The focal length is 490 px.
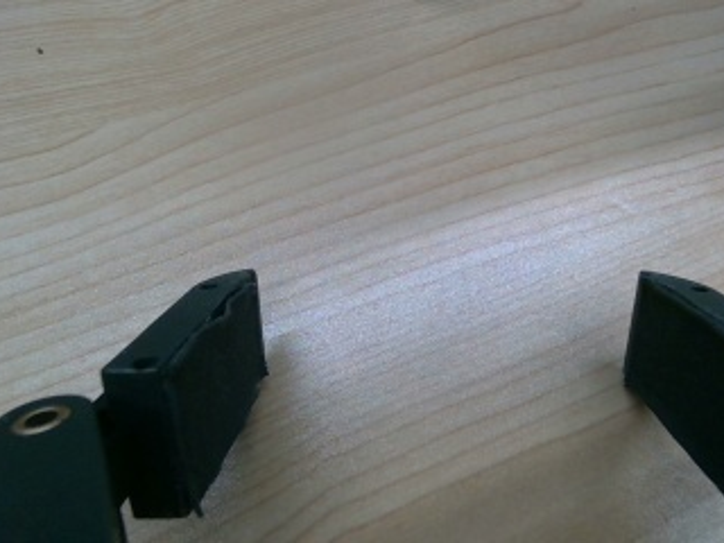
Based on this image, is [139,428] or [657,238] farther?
[657,238]

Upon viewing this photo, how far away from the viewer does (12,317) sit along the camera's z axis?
11.6 centimetres

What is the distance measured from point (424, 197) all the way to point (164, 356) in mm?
79

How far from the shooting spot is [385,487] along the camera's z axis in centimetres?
9.3

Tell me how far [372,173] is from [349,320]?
0.138 feet

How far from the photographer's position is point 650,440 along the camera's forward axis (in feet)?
0.306

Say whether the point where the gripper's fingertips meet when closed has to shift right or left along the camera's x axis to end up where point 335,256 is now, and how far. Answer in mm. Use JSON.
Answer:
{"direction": "left", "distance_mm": 24}

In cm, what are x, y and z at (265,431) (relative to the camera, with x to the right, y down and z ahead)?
(-1.9, 3.2, 10.0)

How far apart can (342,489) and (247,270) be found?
45mm

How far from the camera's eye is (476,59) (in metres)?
0.149

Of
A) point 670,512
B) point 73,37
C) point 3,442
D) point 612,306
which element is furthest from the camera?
point 73,37

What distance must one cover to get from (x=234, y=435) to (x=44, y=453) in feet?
0.091

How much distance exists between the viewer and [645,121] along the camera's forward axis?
0.134 meters

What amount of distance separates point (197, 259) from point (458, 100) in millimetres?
84

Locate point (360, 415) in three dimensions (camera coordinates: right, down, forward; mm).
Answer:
(0, 29, 100)

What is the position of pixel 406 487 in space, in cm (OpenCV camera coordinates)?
(0.9, 4.1, 9.3)

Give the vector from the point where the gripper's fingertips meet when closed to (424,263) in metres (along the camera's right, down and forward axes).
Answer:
(-0.003, -0.009, 0.004)

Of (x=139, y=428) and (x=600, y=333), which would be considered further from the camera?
(x=600, y=333)

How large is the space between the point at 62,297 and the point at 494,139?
11.5cm

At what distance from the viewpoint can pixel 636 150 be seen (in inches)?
5.06

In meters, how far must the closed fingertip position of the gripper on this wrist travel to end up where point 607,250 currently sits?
0.044

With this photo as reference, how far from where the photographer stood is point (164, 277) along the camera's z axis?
0.119 metres

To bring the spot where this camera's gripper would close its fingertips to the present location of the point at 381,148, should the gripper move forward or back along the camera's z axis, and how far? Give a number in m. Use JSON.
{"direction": "forward", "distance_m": 0.022}

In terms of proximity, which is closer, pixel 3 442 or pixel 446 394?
pixel 3 442

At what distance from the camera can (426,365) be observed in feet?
0.342

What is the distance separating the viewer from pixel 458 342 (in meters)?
0.106

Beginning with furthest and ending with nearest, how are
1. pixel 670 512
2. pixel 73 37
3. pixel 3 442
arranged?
pixel 73 37 → pixel 670 512 → pixel 3 442
